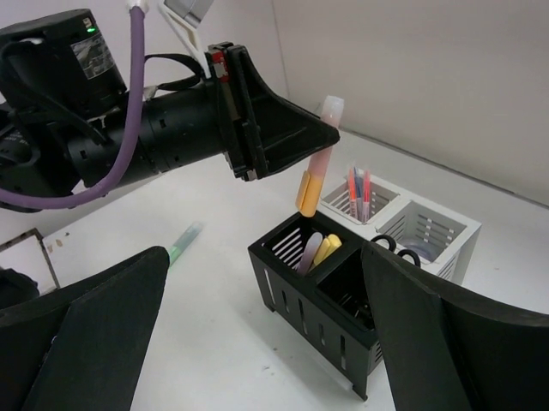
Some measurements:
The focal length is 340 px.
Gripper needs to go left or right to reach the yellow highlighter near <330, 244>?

Right.

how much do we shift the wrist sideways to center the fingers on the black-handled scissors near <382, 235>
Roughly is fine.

Right by 12 cm.

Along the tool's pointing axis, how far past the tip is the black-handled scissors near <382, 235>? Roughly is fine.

About 13 cm.

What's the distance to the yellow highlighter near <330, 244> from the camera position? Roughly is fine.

About 41 cm.

